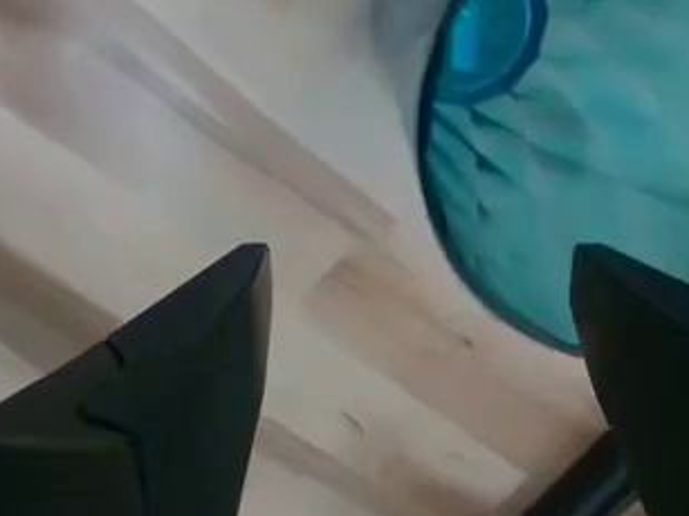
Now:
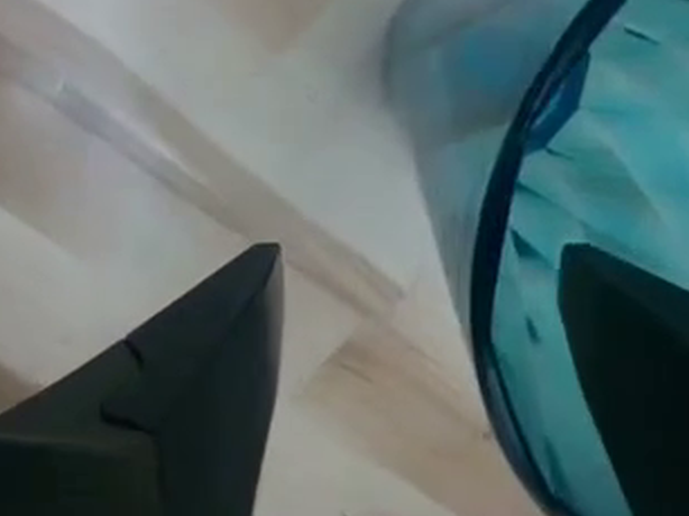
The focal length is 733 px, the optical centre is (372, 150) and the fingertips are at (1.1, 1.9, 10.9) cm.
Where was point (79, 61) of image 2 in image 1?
[120, 18]
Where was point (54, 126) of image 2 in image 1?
[97, 72]
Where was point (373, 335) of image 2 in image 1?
[367, 255]
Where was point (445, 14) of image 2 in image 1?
out of view
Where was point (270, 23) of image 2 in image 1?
out of view
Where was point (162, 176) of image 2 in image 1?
[187, 114]
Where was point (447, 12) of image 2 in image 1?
out of view
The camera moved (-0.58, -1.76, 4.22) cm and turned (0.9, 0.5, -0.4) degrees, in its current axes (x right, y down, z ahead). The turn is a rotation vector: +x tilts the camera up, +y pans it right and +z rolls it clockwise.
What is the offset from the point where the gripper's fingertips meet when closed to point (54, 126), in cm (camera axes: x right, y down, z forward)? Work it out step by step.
Same point in image 1: (97, 72)
Lens distortion: small
Corrected for the turn = (97, 72) rotated by (-0.9, -0.5, 0.4) degrees = (91, 81)
Parallax in y = 81 − 126 = -45 px
Pixels from centre = 81 − 150 = -69 px
Depth = (focal length × move down − pixels from centre × move ahead) ÷ parallax = (733 × (-1.76) − (-69) × 4.22) ÷ (-45) = (-1290.08 − (-291.18)) ÷ (-45) = -998.9 ÷ (-45) = 22.2 cm
Right of the camera = (x − centre x) × depth ÷ focal length = (54 − 372) × 22.2 ÷ 733 = -9.6 cm
Down from the camera = (y − centre y) × depth ÷ focal length = (126 − 150) × 22.2 ÷ 733 = -0.7 cm
From the fingertips = (right, down, depth) − fingertips = (-9.6, -0.7, 22.2) − (1.1, 1.9, 10.9) = (-10.7, -2.6, 11.3) cm
Between the fingers? no
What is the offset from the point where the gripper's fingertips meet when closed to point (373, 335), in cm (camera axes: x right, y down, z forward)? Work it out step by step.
Same point in image 1: (367, 255)
Lens distortion: small
Corrected for the turn = (367, 255) rotated by (-0.9, -0.5, 0.4) degrees = (360, 267)
Parallax in y = 267 − 335 = -68 px
Pixels from centre = 267 − 150 = 117 px
Depth = (focal length × move down − pixels from centre × move ahead) ÷ parallax = (733 × (-1.76) − 117 × 4.22) ÷ (-68) = (-1290.08 − 493.74) ÷ (-68) = -1783.82 ÷ (-68) = 26.2 cm
Right of the camera = (x − centre x) × depth ÷ focal length = (373 − 372) × 26.2 ÷ 733 = 0.0 cm
Down from the camera = (y − centre y) × depth ÷ focal length = (335 − 150) × 26.2 ÷ 733 = 6.6 cm
From the fingertips = (right, down, depth) − fingertips = (0.0, 6.6, 26.2) − (1.1, 1.9, 10.9) = (-1.1, 4.7, 15.3) cm
Between the fingers? no
